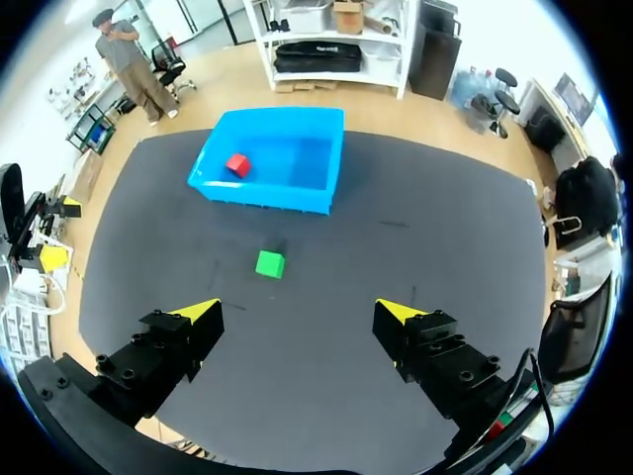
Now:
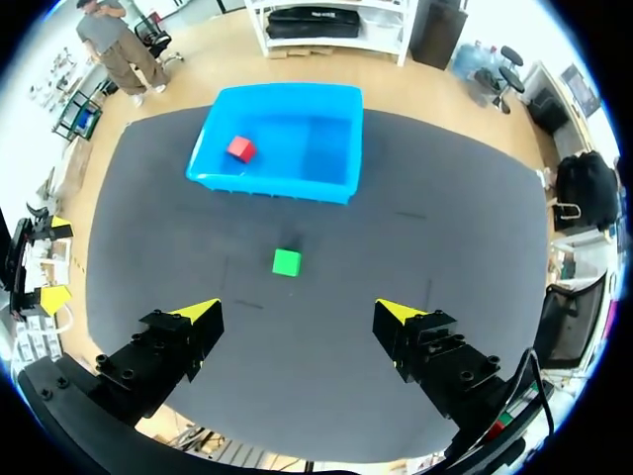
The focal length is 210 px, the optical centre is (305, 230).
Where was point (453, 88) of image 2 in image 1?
[451, 117]
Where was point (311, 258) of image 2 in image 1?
[294, 261]
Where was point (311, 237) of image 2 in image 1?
[295, 242]
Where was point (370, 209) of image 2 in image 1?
[352, 218]
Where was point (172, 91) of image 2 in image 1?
[183, 116]
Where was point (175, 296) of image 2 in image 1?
[168, 296]
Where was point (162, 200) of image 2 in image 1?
[165, 208]
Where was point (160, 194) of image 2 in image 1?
[164, 203]
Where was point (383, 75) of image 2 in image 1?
[383, 106]
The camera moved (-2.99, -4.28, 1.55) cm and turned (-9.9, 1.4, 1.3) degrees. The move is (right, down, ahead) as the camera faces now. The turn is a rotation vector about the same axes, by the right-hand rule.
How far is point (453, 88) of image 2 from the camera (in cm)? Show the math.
Match in image 1: (451, 117)
Lens distortion: too large to triangulate
Estimated depth ≈ 104.5 cm
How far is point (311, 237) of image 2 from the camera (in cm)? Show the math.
Match in image 1: (295, 242)
Lens distortion: small
Without the rotation = (295, 242) rotated by (9.9, -1.4, -1.3) degrees = (290, 206)
Disparity in y = 206 − 237 = -31 px
Pixels from centre = 206 − 230 = -24 px
Depth = (focal length × move down − pixels from centre × move ahead) / disparity = (210 × (-4.28) − (-24) × 1.55) / (-31) = (-898.8 − (-37.2)) / (-31) = -861.6 / (-31) = 27.8 cm
